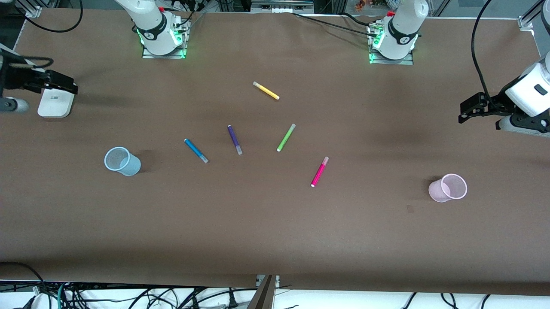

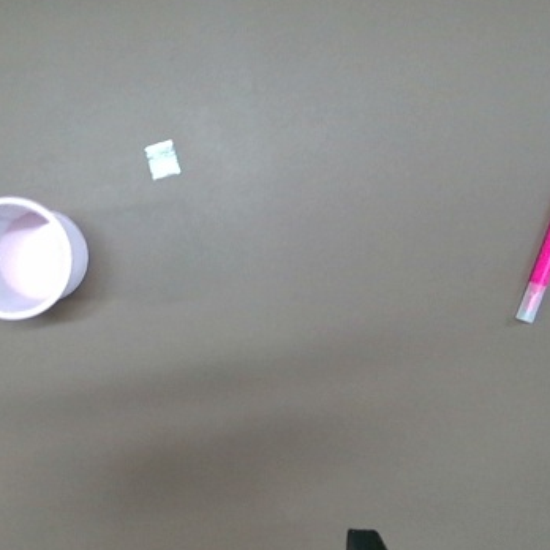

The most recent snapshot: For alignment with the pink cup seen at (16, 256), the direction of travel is left.
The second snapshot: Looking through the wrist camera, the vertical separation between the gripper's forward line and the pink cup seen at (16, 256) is 7.7 centimetres up.
